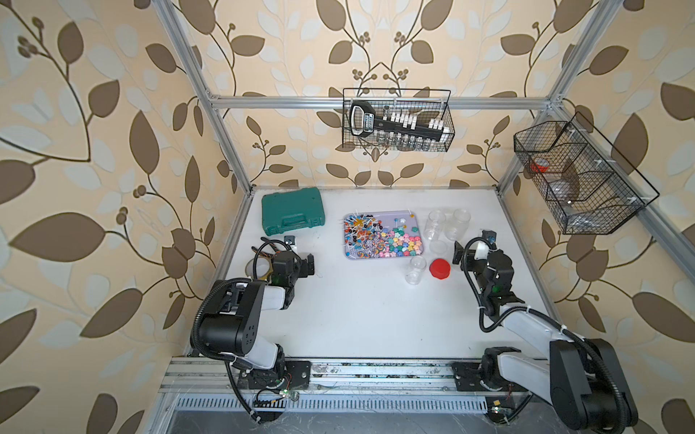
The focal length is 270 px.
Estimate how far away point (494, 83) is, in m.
0.896
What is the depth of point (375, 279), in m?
0.994
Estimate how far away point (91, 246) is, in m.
0.560
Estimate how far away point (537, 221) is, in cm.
102.9
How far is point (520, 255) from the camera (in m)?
1.012
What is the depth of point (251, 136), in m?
1.059
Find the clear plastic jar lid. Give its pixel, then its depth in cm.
(437, 247), 102.8 cm
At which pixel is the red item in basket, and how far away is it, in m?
(542, 169), 0.830 m
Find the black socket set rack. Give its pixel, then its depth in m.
(363, 120), 0.873 m
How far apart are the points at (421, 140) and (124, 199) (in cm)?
82.2
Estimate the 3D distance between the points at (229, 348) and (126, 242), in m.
0.410
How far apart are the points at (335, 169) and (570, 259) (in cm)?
92.3
